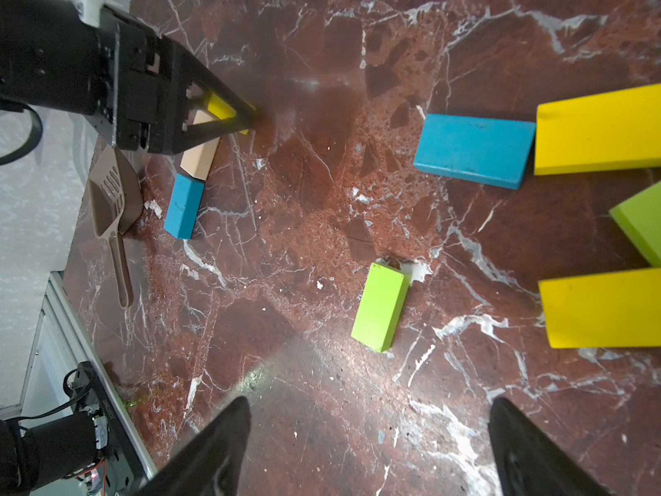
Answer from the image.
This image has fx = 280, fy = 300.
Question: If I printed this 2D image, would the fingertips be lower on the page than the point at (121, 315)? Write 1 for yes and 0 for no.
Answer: 1

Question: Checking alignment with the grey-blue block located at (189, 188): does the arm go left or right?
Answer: left

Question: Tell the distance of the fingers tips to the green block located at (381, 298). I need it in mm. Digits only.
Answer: 87

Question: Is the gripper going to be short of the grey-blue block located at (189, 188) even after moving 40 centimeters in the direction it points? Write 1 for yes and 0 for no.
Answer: 0

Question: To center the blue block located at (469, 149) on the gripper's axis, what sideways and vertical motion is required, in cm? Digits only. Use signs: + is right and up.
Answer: +5.5, +6.5

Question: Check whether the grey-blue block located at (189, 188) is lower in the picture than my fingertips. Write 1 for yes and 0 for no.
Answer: 0

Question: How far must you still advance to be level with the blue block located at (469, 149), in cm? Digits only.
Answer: 10.0

